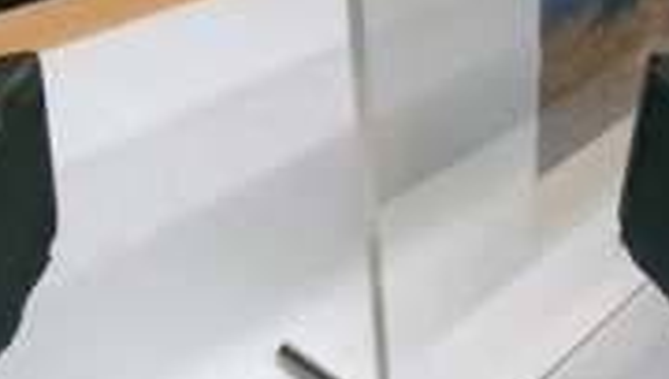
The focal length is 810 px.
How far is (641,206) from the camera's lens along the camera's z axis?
0.108m

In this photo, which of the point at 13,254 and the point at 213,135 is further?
the point at 213,135

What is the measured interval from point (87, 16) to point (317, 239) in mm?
287

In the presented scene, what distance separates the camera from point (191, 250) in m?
0.339

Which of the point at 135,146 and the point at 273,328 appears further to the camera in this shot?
the point at 135,146

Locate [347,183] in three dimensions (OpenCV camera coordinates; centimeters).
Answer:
(0.5, -0.3, 38.0)

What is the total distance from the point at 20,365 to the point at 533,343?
188mm

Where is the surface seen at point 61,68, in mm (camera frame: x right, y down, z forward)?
(-155, -68, 445)

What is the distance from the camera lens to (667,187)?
4.05 inches

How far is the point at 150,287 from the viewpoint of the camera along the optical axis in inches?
12.62

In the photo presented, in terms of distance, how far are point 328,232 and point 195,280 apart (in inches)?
2.48

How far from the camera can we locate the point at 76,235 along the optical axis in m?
0.340

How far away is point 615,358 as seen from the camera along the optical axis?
30.9cm

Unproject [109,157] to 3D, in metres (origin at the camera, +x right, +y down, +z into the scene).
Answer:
(-0.109, -0.015, 0.385)

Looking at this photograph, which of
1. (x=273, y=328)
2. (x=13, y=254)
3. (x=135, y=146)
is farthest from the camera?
(x=135, y=146)

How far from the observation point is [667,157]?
10.2cm

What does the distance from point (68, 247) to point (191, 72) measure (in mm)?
151

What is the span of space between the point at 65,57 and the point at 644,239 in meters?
0.407

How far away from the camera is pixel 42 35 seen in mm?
515

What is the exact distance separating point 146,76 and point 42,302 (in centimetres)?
17.2

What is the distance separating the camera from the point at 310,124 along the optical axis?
0.417m

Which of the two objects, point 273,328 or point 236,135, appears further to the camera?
point 236,135

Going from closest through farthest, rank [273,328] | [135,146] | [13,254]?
[13,254] → [273,328] → [135,146]
